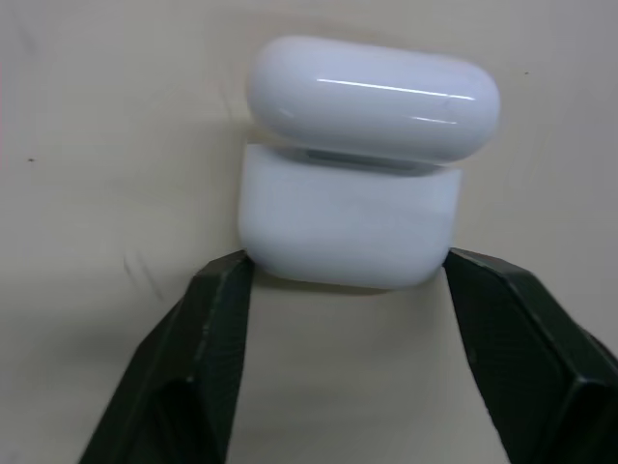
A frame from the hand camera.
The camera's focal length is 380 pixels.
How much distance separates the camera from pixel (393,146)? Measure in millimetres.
72
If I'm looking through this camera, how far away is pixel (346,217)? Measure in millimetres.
79
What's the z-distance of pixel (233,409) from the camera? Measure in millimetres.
72
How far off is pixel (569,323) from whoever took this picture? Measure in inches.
2.5
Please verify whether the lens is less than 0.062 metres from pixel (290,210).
No.
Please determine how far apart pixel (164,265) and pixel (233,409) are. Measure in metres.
0.041
